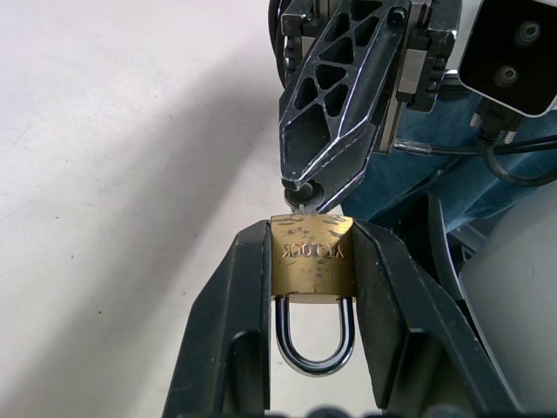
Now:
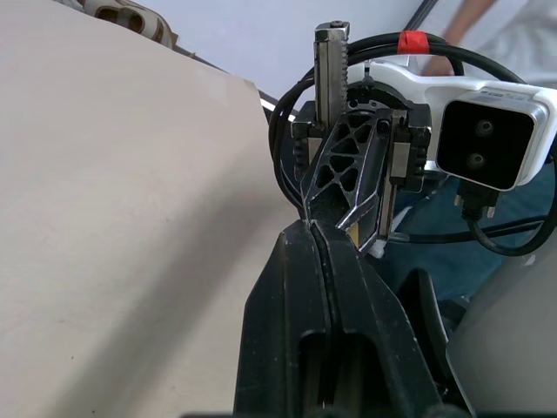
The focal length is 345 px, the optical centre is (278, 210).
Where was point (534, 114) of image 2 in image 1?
out of view
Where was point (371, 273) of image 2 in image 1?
on the gripper
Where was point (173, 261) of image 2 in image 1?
[176, 166]
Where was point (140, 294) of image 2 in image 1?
[140, 199]
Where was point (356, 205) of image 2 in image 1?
moved
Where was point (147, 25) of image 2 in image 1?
out of view
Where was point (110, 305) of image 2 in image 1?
[107, 209]
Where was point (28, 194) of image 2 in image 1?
out of view
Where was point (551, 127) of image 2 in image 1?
out of view
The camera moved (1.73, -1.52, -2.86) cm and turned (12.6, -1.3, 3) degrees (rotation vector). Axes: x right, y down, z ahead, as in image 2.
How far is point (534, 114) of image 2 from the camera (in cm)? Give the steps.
Same point in image 1: out of view, so can't triangulate
Depth ≈ 14.2 cm
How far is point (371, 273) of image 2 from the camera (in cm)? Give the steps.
Same point in image 1: it moves with the camera, so can't triangulate
Depth ≈ 7.0 cm
